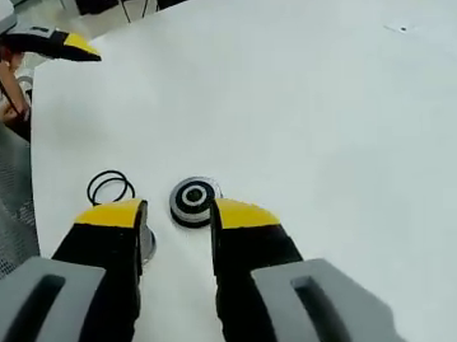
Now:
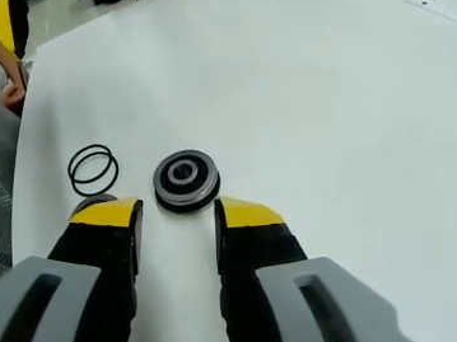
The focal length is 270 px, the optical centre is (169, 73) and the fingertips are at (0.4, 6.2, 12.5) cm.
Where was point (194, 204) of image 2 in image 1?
[204, 221]
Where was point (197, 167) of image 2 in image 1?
[206, 191]
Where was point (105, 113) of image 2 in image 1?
[114, 140]
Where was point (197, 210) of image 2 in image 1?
[206, 225]
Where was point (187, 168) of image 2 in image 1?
[198, 192]
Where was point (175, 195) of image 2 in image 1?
[187, 214]
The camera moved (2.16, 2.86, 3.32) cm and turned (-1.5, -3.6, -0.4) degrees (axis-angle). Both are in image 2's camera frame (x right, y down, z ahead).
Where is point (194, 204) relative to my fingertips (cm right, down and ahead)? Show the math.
Match in image 1: (204, 221)
Lens distortion: too large to triangulate
Depth by eye: about 14.8 cm
Right of the camera: about 1.5 cm
Down from the camera: about 7.9 cm
Offset = (right, down, depth) - fingertips = (1.5, 7.9, 14.8) - (0.4, 6.2, 12.5) = (1.1, 1.7, 2.3) cm
Would the fingertips close on that exact spot? no
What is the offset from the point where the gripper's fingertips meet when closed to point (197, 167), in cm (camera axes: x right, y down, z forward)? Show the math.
Match in image 1: (206, 191)
Lens distortion: significant, but it mostly cancels in the depth
Corrected for the turn = (206, 191) rotated by (1.5, 3.6, 0.4) degrees = (222, 184)
Shift in x = 222 - 197 = 25 px
Pixels from centre = 222 - 169 = 53 px
Depth = (focal length * move right - pixels from centre * move ahead) / shift = (270 * 2.16 - 53 * 3.32) / 25 = (583.2 - 175.96) / 25 = 407.24 / 25 = 16.3 cm
Right of the camera: about 1.8 cm
Down from the camera: about 6.0 cm
Offset = (right, down, depth) - fingertips = (1.8, 6.0, 16.3) - (0.4, 6.2, 12.5) = (1.4, -0.2, 3.8) cm
Would the fingertips close on that exact spot? no
